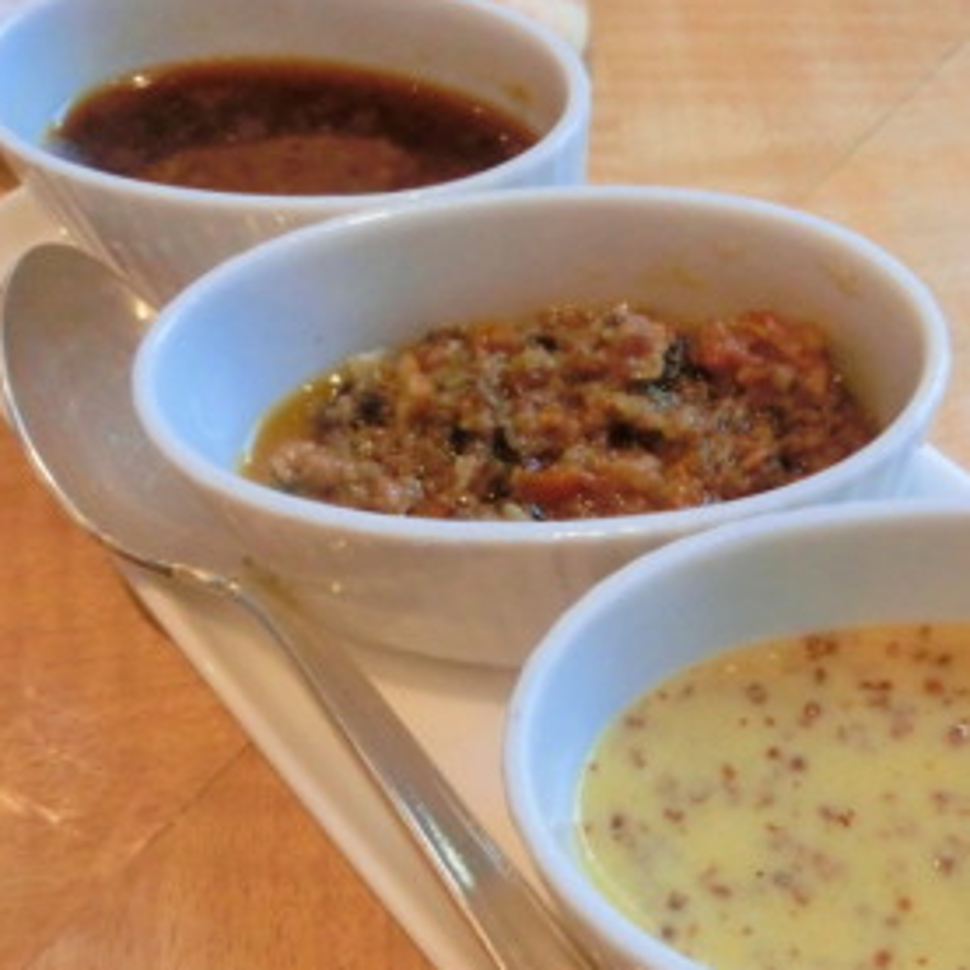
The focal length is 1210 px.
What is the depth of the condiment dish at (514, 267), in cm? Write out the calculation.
Edge pixels: (255, 555), (899, 261)
Physical span ≈ 11.0 cm
Apparent span = √((899 − 255)² + (555 − 261)²) = 708 px
Distance = focal length × physical span / apparent span = 1210 × 11.0 / 708 = 18.8 cm
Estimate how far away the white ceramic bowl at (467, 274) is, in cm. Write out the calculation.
Edge pixels: (255, 562), (899, 262)
Physical span ≈ 11.0 cm
Apparent span = √((899 − 255)² + (562 − 262)²) = 710 px
Distance = focal length × physical span / apparent span = 1210 × 11.0 / 710 = 18.7 cm
